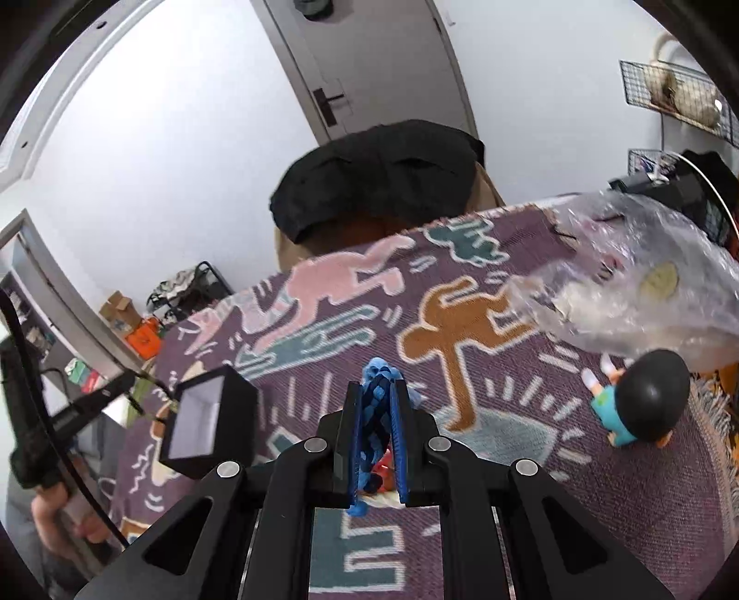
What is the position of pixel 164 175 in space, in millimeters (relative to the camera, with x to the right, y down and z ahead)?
(-1305, -887, 1242)

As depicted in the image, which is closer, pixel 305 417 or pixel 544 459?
pixel 544 459

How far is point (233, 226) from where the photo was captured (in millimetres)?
1588

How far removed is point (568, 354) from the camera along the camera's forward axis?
0.23 metres

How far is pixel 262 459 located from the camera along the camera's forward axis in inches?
10.22

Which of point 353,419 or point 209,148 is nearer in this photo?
point 353,419

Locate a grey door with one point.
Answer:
(370, 65)

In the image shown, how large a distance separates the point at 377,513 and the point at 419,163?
577 millimetres

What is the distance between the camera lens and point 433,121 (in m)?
1.29

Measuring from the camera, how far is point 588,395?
0.626 feet

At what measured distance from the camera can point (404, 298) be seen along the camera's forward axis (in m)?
0.36

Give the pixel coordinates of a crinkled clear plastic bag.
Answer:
(647, 286)

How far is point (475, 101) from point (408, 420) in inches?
65.71

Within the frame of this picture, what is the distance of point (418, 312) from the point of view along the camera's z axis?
0.33m

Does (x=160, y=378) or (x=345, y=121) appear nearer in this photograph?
(x=160, y=378)

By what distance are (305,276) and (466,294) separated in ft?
0.83

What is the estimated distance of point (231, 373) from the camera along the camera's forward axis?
29.3 cm

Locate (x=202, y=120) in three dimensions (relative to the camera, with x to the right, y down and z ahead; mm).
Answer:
(-968, -1112, 1089)

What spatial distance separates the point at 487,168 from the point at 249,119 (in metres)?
1.39
